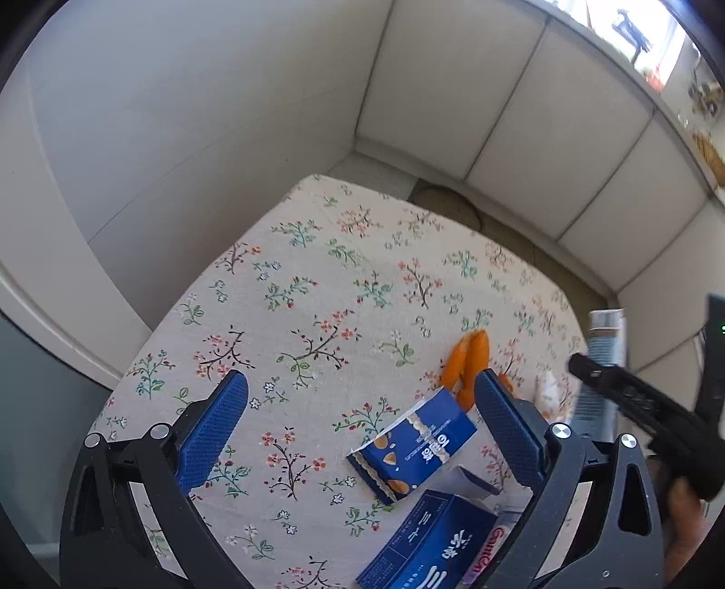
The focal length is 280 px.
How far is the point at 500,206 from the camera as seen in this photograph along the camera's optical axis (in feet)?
2.765

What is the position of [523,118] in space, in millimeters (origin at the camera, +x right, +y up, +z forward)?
(453, 498, 571)

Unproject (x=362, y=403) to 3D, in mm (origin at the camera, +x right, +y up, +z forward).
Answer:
(0, -91, 228)

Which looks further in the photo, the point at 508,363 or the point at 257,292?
the point at 508,363

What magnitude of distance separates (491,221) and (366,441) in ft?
2.925

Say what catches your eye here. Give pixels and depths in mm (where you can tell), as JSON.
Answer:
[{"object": "blue box", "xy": [431, 544]}, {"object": "orange peel", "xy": [471, 364], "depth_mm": 250}, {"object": "blue snack wrapper", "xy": [412, 446], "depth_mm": 199}]

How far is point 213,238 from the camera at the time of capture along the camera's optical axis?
0.448 m

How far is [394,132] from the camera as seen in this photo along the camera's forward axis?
78.6 centimetres

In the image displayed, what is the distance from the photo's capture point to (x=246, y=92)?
1.032 feet

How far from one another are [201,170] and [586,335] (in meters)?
1.122

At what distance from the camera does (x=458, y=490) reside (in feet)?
0.584

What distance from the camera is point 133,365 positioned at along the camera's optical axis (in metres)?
0.188

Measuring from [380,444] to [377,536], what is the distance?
0.087 metres

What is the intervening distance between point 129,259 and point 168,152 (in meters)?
0.149

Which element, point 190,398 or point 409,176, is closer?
point 190,398

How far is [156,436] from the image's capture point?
0.057m

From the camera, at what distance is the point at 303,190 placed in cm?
35.1

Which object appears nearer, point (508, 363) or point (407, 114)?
point (508, 363)
